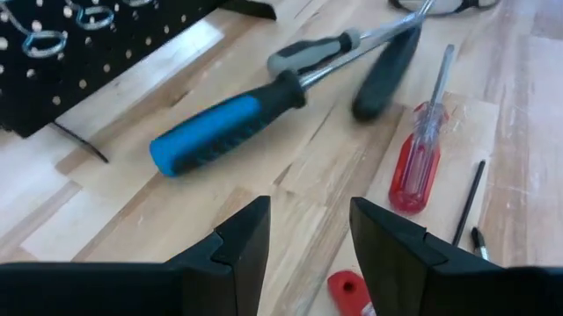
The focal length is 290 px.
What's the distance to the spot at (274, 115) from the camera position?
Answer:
21.7 cm
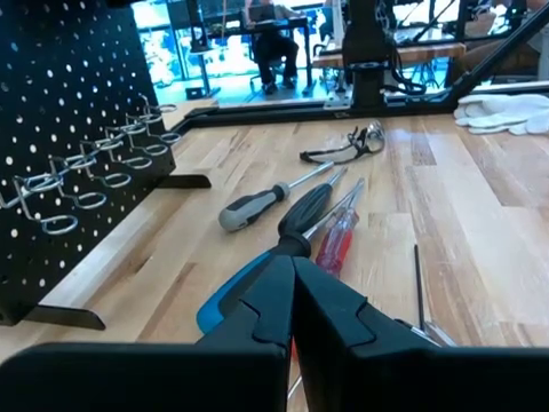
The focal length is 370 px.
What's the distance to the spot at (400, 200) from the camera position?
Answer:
43.7 cm
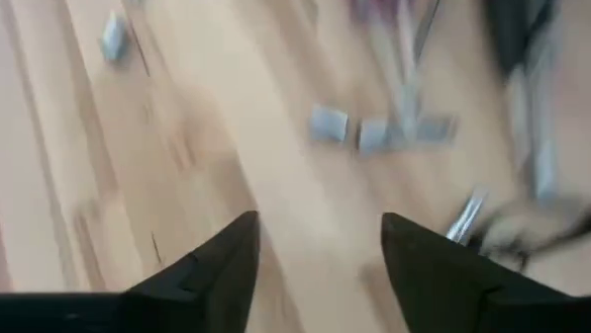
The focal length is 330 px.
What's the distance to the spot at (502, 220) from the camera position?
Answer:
24.5 cm
